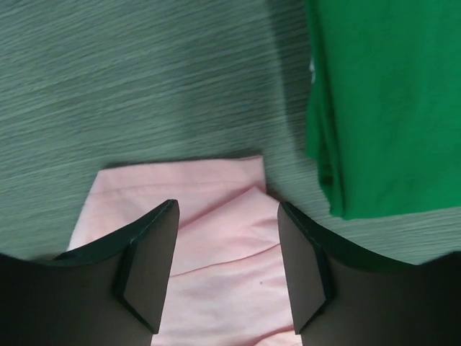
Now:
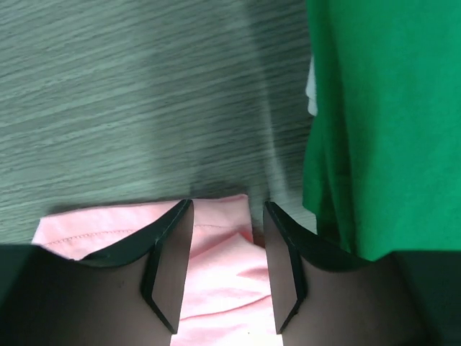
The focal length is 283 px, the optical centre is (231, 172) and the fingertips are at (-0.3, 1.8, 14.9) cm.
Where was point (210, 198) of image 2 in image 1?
[232, 158]
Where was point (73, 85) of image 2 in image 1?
[133, 63]
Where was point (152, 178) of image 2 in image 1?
[188, 139]
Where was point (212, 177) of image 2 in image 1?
[235, 139]
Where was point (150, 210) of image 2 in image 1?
[184, 167]
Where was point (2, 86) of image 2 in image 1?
[81, 64]
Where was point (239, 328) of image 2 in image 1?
[253, 275]
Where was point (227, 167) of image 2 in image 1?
[248, 131]
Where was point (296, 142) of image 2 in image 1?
[303, 110]
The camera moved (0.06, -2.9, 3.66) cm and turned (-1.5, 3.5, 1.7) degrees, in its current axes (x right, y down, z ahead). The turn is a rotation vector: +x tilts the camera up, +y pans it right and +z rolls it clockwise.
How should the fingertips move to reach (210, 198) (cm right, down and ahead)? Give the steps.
In image 1: (232, 158)
Lens distortion: small
Without the rotation = (232, 158) rotated by (1.5, -3.5, -1.7) degrees = (214, 151)
Shift in y = 151 - 198 = -47 px
Pixels from centre = 151 - 172 = -21 px
Depth = (focal length · move down - pixels from centre · move ahead) / shift = (283 · (-2.9) - (-21) · 3.66) / (-47) = (-820.7 - (-76.86)) / (-47) = -743.84 / (-47) = 15.8 cm
Right of the camera = (x - centre x) · depth / focal length = (210 - 231) · 15.8 / 283 = -1.2 cm
Down from the camera = (y - centre y) · depth / focal length = (198 - 172) · 15.8 / 283 = 1.5 cm
From the fingertips = (right, down, depth) - fingertips = (-1.2, 1.5, 15.8) - (-0.3, 1.8, 14.9) = (-0.9, -0.3, 0.9) cm
Would the fingertips close on that exact spot? maybe
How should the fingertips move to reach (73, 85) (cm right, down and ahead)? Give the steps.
In image 1: (133, 63)
Lens distortion: small
Without the rotation = (133, 63) rotated by (1.5, -3.5, -1.7) degrees = (109, 55)
Shift in x = 109 - 73 = 36 px
Pixels from centre = 109 - 231 = -122 px
Depth = (focal length · move right - pixels from centre · move ahead) / shift = (283 · 0.06 - (-122) · 3.66) / 36 = (16.98 - (-446.52)) / 36 = 463.5 / 36 = 12.9 cm
Right of the camera = (x - centre x) · depth / focal length = (73 - 231) · 12.9 / 283 = -7.2 cm
Down from the camera = (y - centre y) · depth / focal length = (85 - 172) · 12.9 / 283 = -4.0 cm
From the fingertips = (right, down, depth) - fingertips = (-7.2, -4.0, 12.9) - (-0.3, 1.8, 14.9) = (-6.9, -5.8, -2.0) cm
Would the fingertips close on that exact spot? no
